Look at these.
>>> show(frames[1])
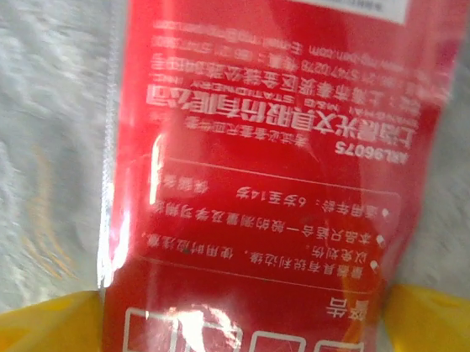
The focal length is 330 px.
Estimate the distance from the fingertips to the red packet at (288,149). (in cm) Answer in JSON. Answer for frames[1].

{"result_cm": 4.7}

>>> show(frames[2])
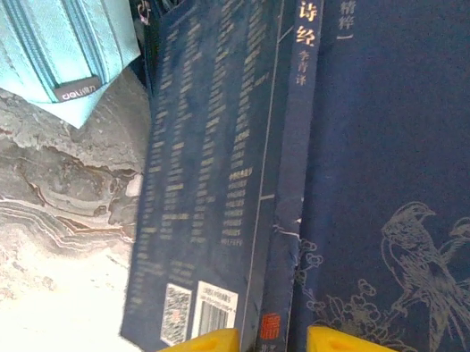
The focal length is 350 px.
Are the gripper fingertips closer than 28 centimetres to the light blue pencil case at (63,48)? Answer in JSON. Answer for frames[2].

{"result": true}

